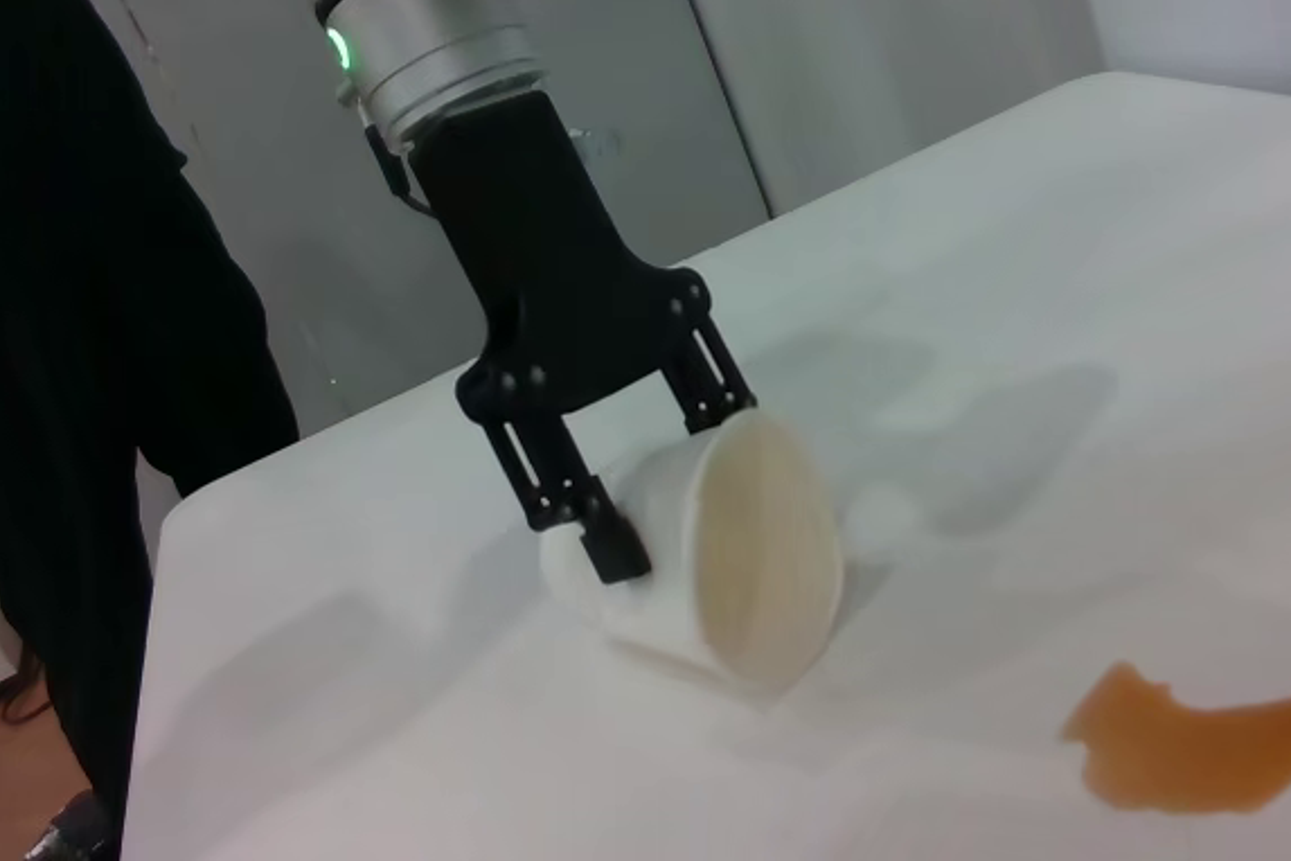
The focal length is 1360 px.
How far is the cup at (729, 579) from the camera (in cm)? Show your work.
Real size ≈ 8.1 cm
Edge pixels: (634, 465), (806, 671)
Size in the image = √((806 − 634)² + (671 − 465)²) = 268 px
Distance from the camera = focal length × real size ÷ size in the image = 1360 × 8.1 ÷ 268 = 41.1 cm
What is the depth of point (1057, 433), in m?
0.478
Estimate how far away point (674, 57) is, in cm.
209.3
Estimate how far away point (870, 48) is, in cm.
150.7
